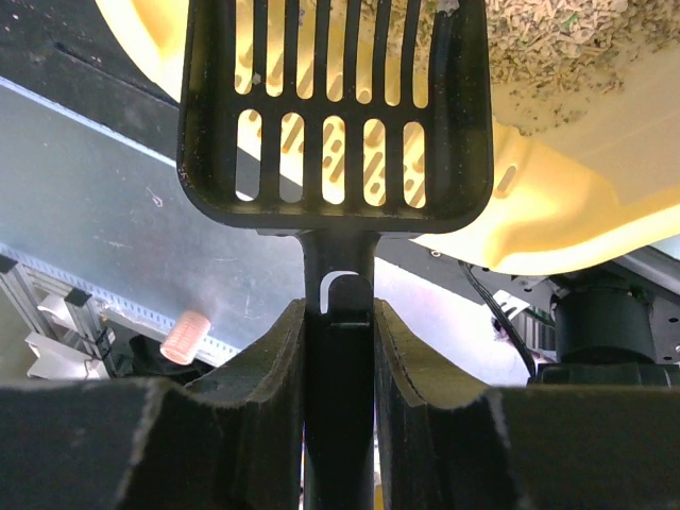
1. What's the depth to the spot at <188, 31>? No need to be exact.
13 centimetres
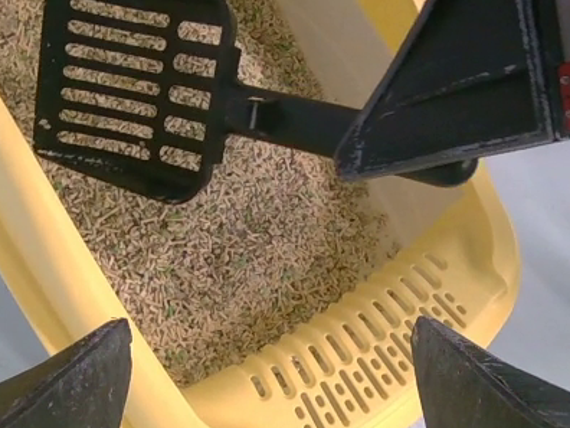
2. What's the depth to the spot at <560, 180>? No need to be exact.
51 centimetres
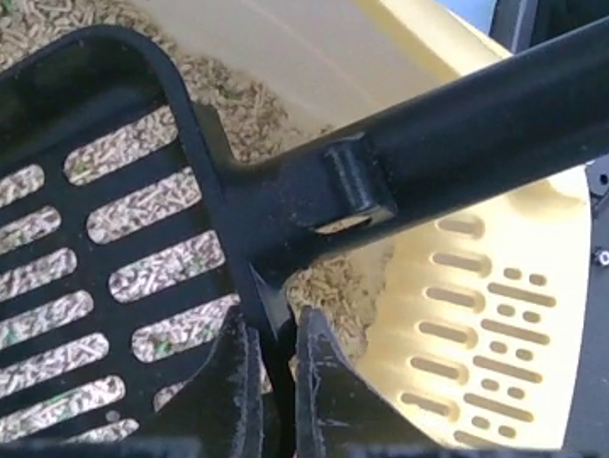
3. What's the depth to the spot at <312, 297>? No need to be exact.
29 centimetres
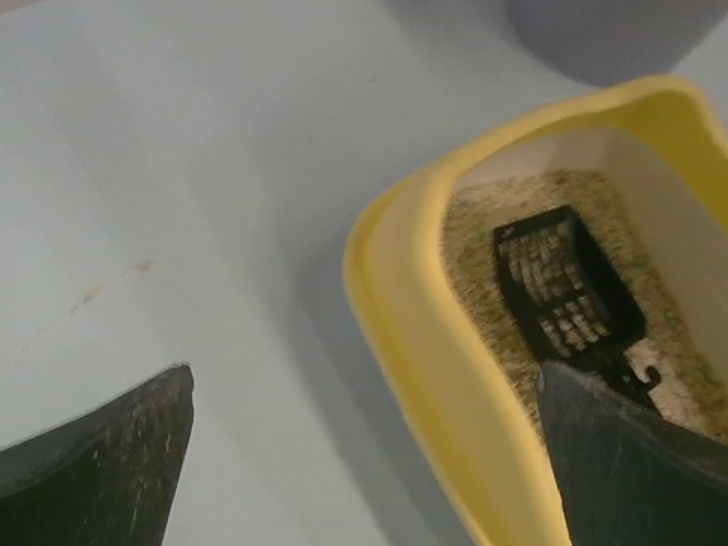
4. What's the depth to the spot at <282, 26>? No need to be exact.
53 centimetres
